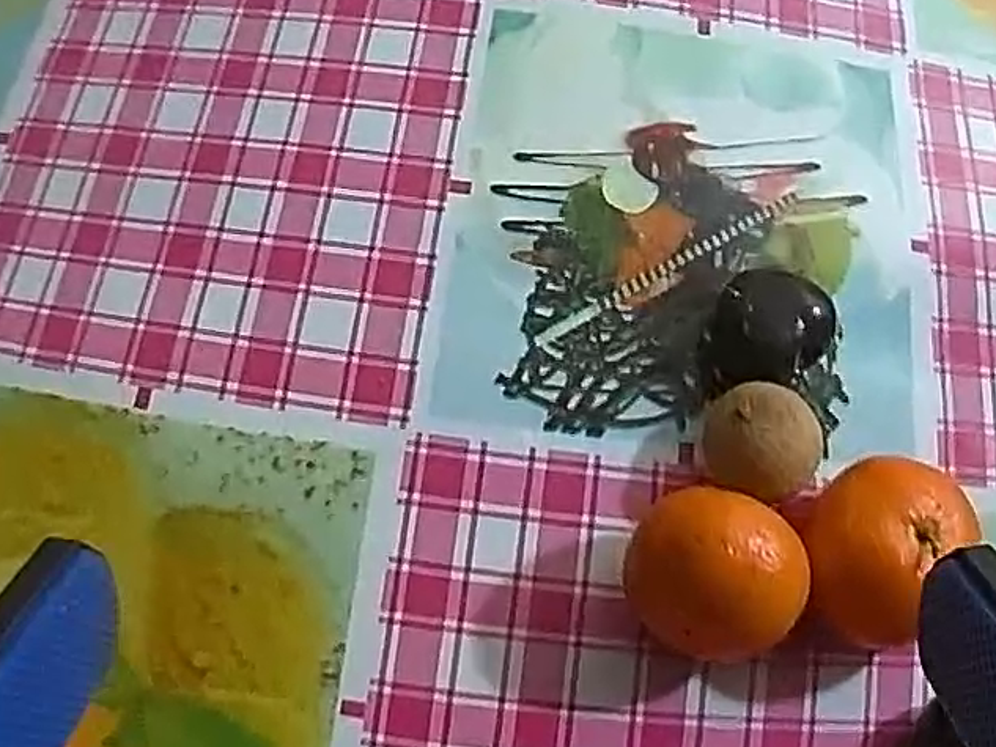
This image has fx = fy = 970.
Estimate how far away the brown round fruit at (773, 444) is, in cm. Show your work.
Real size ≈ 2.7 cm
Edges: (700, 418), (821, 462)
Size in pixels = √((821 − 700)² + (462 − 418)²) = 129 px
Depth = focal length × real size / size in pixels = 970 × 2.7 / 129 = 20.3 cm
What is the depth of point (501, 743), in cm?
18.2
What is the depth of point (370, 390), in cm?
21.4
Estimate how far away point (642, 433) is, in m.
0.212
